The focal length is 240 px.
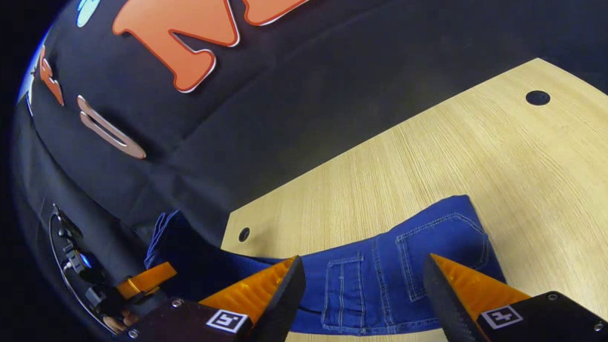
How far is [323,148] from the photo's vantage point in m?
0.579

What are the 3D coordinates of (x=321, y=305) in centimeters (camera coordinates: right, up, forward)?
(1.4, -24.0, 32.1)

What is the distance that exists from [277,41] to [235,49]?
0.259ft

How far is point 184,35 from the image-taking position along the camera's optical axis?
13.06 inches

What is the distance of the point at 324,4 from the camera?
29.6 cm

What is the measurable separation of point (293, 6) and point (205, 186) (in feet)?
1.957

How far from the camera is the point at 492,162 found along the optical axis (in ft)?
0.959

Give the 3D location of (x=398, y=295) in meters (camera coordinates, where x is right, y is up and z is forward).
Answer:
(0.110, -0.184, 0.248)

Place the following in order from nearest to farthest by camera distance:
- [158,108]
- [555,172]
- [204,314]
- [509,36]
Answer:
[204,314] → [555,172] → [509,36] → [158,108]

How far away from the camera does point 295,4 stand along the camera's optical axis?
11.76 inches

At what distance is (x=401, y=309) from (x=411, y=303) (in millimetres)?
16

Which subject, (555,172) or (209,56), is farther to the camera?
(209,56)

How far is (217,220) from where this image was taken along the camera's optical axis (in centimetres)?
81.3

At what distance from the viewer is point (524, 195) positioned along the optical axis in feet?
0.726

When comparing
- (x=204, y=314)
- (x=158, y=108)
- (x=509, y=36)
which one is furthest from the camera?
(x=158, y=108)

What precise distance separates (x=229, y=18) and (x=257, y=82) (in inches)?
6.13

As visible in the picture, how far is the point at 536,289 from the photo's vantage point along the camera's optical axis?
0.137 m

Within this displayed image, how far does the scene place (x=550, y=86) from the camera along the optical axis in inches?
10.31

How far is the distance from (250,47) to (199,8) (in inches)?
5.45

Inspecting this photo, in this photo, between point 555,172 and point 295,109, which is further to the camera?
point 295,109

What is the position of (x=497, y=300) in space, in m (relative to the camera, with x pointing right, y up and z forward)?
(0.081, -0.070, 0.065)

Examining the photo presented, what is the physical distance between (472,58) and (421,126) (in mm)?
212
